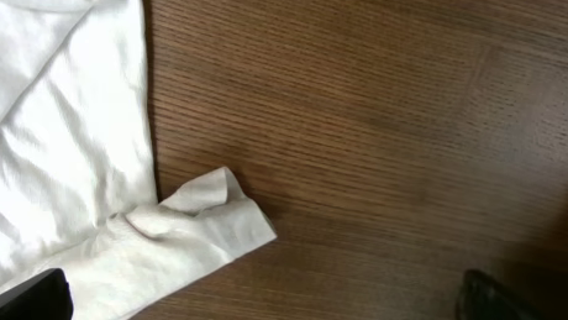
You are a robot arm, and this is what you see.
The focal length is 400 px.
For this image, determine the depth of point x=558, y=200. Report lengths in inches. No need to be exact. 9 in
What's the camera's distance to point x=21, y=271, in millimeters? 188 mm
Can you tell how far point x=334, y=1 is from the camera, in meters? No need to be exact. 0.17 m
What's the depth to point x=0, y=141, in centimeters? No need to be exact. 17 cm
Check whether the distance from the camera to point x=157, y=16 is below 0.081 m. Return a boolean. false
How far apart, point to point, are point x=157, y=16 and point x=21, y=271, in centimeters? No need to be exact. 14 cm
